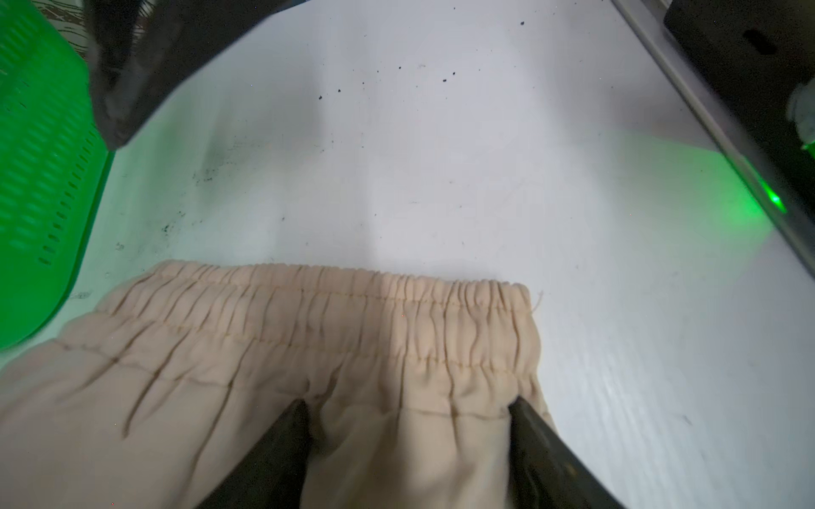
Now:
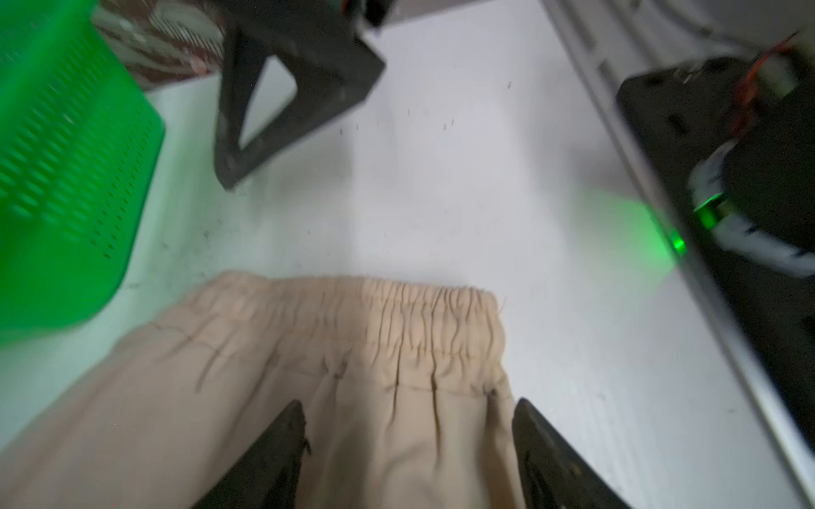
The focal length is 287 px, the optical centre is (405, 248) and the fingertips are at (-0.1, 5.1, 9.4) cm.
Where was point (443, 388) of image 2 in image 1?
[465, 413]
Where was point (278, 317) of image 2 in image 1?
[241, 321]
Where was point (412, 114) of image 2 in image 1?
[405, 66]
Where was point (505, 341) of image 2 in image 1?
[541, 347]
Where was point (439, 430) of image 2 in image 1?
[464, 468]
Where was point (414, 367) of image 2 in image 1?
[424, 384]
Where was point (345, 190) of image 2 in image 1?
[326, 165]
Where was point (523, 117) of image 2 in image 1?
[544, 59]
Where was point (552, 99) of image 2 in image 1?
[579, 33]
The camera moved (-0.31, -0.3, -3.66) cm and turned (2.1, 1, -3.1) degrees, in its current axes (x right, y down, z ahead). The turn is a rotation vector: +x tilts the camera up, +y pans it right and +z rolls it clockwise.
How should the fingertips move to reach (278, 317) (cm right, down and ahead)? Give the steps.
In image 1: (241, 321)
Lens distortion: small
With the camera's turn undone = (241, 321) rotated by (-2.1, -1, 3.1) degrees = (229, 324)
Parallax in x = 229 - 278 = -49 px
Pixels from centre = 229 - 405 = -176 px
Depth = (focal length * move right - pixels from centre * move ahead) / parallax = (287 * (-0.31) - (-176) * (-3.66)) / (-49) = (-88.97 - 644.16) / (-49) = -733.13 / (-49) = 15.0 cm
Right of the camera: about -6.7 cm
Down from the camera: about 3.4 cm
Offset = (right, down, depth) - fingertips = (-6.7, 3.4, 15.0) - (-0.1, 5.1, 9.4) = (-6.6, -1.7, 5.6) cm
Between the fingers? no
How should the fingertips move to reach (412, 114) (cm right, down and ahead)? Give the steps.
In image 1: (405, 66)
Lens distortion: small
With the camera's turn undone = (405, 66) rotated by (-2.1, -1, 3.1) degrees = (409, 81)
Parallax in y = 81 - 114 = -33 px
Pixels from centre = 81 - 248 = -167 px
Depth = (focal length * move down - pixels from centre * move ahead) / parallax = (287 * (-0.3) - (-167) * (-3.66)) / (-33) = (-86.1 - 611.22) / (-33) = -697.32 / (-33) = 21.1 cm
Right of the camera: about 0.5 cm
Down from the camera: about -9.2 cm
Offset = (right, down, depth) - fingertips = (0.5, -9.2, 21.1) - (-0.1, 5.1, 9.4) = (0.6, -14.3, 11.7) cm
Between the fingers? no
